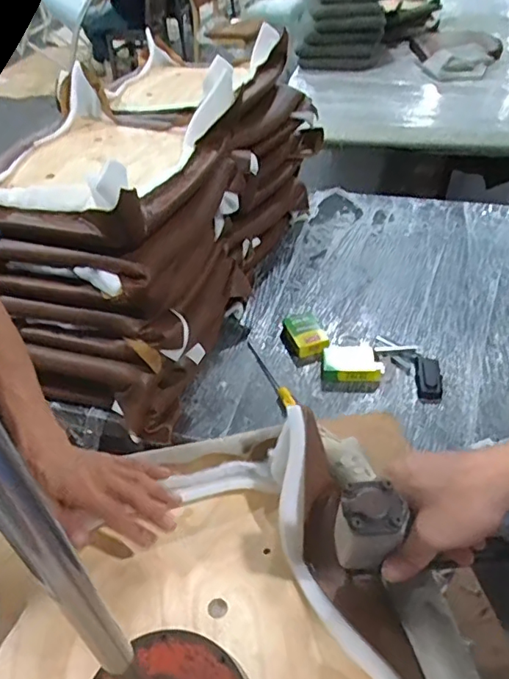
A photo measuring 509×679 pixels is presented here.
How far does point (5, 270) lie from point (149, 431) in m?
0.407

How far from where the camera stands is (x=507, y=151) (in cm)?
220.3

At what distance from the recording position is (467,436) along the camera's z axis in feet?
3.421

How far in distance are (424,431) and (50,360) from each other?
76.0cm

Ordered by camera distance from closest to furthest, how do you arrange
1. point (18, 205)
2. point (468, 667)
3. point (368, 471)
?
point (468, 667) → point (368, 471) → point (18, 205)

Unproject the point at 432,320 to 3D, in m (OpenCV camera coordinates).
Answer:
(0.418, -0.043, 1.287)

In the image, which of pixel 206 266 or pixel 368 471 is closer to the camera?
pixel 368 471

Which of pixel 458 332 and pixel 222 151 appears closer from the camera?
pixel 222 151

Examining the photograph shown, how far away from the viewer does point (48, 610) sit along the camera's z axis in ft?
1.651

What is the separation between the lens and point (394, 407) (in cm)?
112.4

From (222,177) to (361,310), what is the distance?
1.501ft

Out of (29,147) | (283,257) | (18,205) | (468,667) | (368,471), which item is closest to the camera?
(468,667)

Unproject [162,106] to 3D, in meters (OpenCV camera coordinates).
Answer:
(-0.210, -0.531, 1.238)

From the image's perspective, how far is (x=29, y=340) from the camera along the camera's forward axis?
1.047 metres

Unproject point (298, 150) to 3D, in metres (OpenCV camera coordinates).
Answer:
(0.120, -0.520, 1.508)

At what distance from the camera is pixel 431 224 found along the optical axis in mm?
1580

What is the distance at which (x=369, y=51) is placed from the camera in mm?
2590

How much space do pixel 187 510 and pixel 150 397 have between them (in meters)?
0.516

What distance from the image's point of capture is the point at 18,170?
1067 mm

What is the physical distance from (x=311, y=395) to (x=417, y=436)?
22.8cm

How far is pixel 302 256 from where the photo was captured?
4.938ft

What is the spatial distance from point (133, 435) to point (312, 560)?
61.1 centimetres

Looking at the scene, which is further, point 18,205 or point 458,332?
point 458,332
